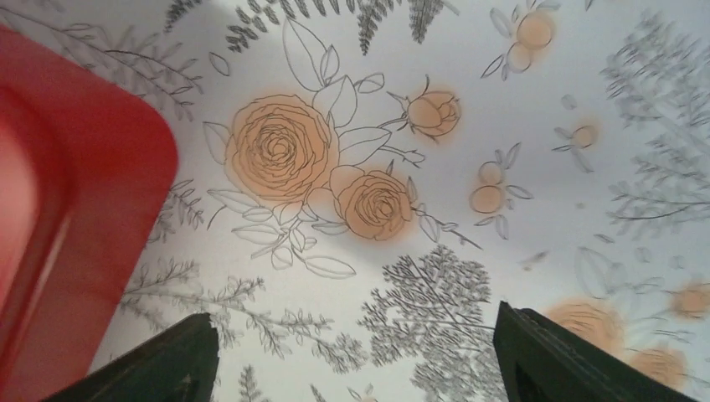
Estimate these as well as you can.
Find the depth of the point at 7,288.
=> approx. 0.078 m
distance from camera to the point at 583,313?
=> approx. 0.151 m
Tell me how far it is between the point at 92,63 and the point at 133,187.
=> approx. 0.054 m
